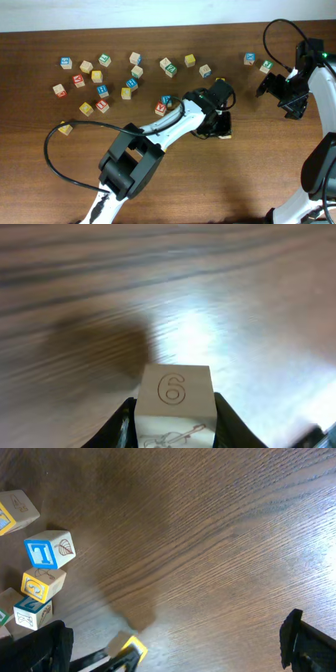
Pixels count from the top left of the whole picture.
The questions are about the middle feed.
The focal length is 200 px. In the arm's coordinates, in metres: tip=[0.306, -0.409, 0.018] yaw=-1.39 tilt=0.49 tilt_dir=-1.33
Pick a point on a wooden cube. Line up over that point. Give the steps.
Wooden cube: at (174, 395)
Where the gripper would land: (145, 378)
Offset right in the image ≈ -0.004 m
Offset up in the image ≈ 0.020 m, after correcting for the viewing angle (in raw pixels, the point is below the landing spot)
Image right, in the arm's axes = (cos(yaw), sin(yaw)) = (cos(-1.39), sin(-1.39)) = (0.180, -0.984)
Image up, in the arm's axes = (-sin(yaw), cos(yaw)) = (0.984, 0.180)
Move = offset right * image right + offset up * image up = -0.004 * (0.180, -0.984) + 0.020 * (0.984, 0.180) = (0.019, 0.008) m
Target = tip + move = (0.306, -0.409) + (0.019, 0.008) = (0.325, -0.401) m
Distance to move = sqrt(0.019^2 + 0.008^2) = 0.021 m
Already lined up (within 0.02 m)? 0.021 >= 0.02, so no
